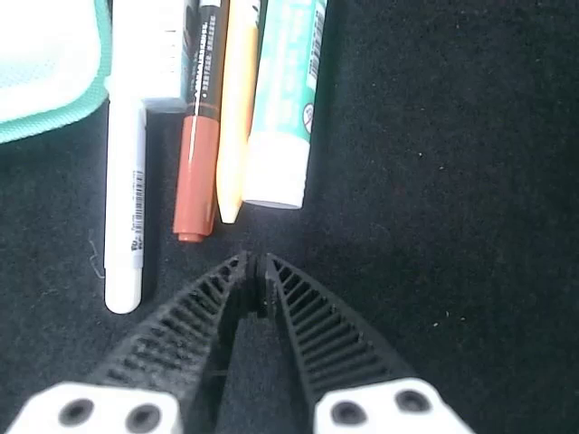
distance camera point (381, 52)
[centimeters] 14.6cm, roughly.
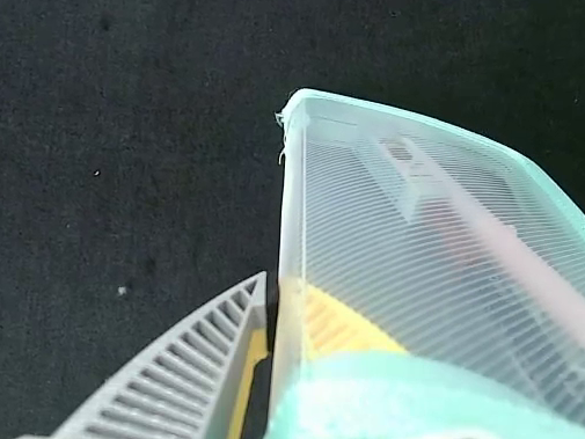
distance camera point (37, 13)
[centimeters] 19.2cm, roughly.
